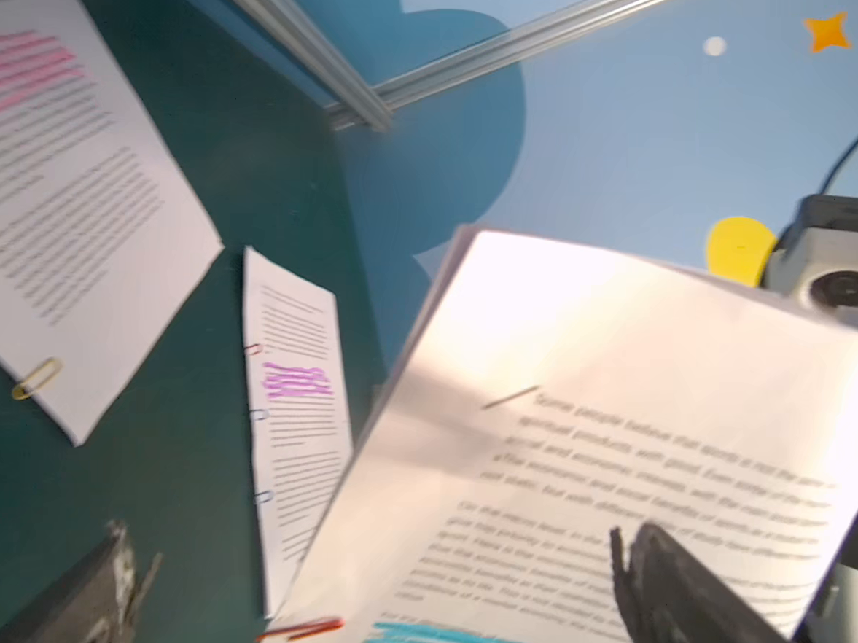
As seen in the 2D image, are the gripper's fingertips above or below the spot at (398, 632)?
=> Above
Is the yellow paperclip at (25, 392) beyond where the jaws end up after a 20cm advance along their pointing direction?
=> No
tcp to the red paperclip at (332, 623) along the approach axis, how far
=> 2.1cm
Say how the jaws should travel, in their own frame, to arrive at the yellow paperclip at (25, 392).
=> 18.4cm left, 8.2cm down, 13.4cm forward
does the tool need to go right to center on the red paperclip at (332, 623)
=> No
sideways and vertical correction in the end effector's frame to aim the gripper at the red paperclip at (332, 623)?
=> 1.5cm left, 6.5cm down
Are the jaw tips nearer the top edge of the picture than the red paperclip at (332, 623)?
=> Yes
